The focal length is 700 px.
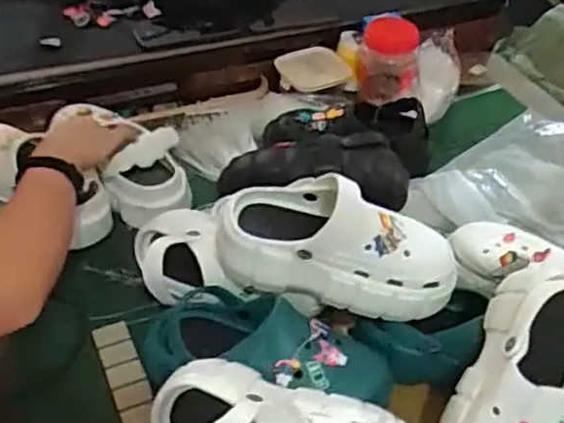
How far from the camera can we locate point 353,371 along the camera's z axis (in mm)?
694

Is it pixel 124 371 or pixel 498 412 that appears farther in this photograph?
pixel 124 371

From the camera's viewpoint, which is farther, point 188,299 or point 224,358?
point 188,299

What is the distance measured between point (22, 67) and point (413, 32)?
57.8 centimetres

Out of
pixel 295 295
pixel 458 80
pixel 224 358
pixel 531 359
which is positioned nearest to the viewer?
pixel 531 359

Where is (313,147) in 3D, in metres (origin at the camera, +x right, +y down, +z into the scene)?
(0.043, -0.083, 0.920)

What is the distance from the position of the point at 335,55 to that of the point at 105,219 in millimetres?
465

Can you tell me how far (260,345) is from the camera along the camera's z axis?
2.240 feet

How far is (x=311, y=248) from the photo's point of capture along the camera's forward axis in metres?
0.672

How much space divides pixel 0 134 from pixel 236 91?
37.0 cm

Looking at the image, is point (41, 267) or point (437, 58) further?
point (437, 58)

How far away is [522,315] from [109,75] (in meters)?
0.718

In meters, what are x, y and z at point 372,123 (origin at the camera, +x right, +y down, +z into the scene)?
(0.133, -0.127, 1.010)

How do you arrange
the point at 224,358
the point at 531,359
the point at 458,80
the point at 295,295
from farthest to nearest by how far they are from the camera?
the point at 458,80 → the point at 295,295 → the point at 224,358 → the point at 531,359

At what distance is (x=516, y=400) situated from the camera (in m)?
0.597

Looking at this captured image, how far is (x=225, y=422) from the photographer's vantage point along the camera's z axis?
1.881 feet

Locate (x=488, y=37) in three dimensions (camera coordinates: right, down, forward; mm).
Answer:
(396, -332, 1327)

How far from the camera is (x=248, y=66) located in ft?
3.719

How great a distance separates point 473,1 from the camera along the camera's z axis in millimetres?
1223

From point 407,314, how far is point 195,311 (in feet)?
0.744

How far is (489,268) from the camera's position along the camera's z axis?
790 mm

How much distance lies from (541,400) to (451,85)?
2.161 ft

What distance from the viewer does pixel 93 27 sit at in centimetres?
109.7
